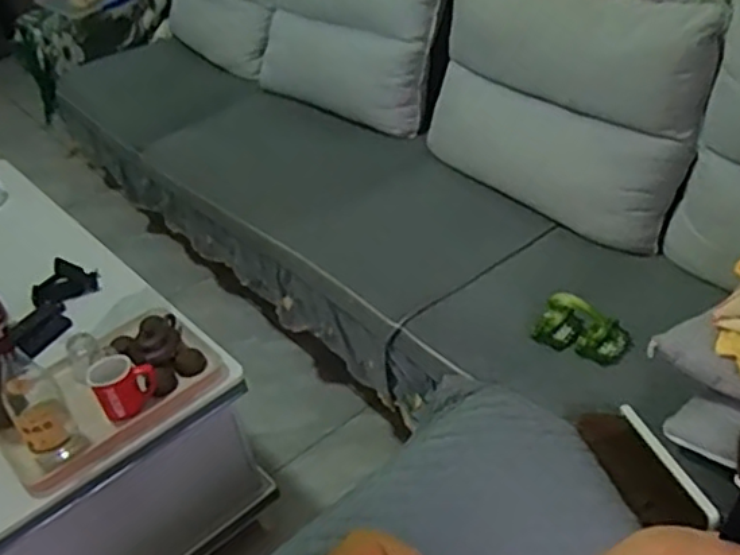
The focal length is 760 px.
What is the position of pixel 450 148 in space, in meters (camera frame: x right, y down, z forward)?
(0.227, -0.361, 2.129)

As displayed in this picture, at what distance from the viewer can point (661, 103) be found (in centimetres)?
163.0

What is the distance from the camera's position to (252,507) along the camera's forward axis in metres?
1.66

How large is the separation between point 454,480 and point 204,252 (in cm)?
142.9

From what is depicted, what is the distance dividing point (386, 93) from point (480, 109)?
313 mm

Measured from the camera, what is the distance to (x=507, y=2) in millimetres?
1961

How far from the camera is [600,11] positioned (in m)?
1.77

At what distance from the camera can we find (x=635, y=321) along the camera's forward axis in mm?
1548

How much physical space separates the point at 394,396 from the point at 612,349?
0.48m

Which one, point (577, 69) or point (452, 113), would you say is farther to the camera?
point (452, 113)

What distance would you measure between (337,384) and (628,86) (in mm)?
1088

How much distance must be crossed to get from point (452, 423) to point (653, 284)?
1.832ft

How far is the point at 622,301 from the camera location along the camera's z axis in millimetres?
1594

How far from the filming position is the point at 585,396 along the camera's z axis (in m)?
1.44

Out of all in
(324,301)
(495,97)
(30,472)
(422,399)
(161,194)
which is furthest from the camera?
(161,194)

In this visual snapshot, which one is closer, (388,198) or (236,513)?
(236,513)

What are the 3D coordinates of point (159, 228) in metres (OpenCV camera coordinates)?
(-0.766, -0.179, 2.765)

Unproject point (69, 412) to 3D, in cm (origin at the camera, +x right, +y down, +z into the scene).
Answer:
(-55.2, 24.9, 139.4)

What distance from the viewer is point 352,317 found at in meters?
1.74

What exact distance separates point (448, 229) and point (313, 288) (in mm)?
496

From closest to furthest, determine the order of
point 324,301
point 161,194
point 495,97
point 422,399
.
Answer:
point 422,399
point 324,301
point 495,97
point 161,194

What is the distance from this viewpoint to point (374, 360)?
1.73 m

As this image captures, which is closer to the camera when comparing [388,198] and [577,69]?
[577,69]
